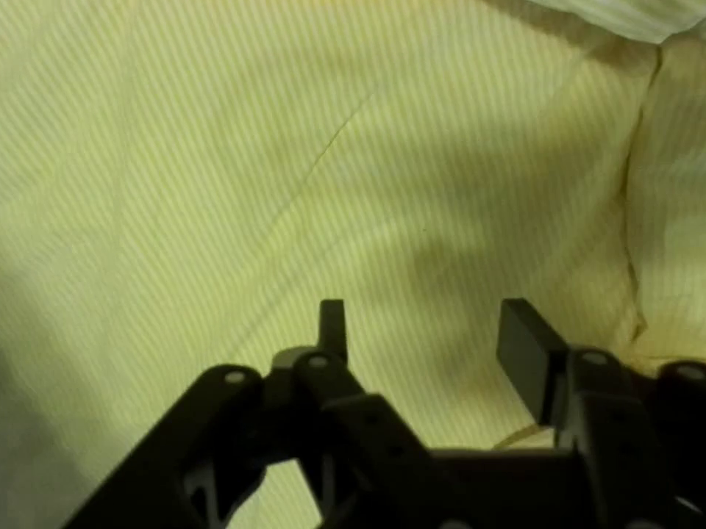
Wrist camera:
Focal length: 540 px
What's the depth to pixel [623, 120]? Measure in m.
0.450
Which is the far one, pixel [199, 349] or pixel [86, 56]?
pixel [199, 349]
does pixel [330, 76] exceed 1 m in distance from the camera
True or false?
False
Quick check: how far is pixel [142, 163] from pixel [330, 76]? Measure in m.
0.187
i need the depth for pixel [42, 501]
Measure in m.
0.585
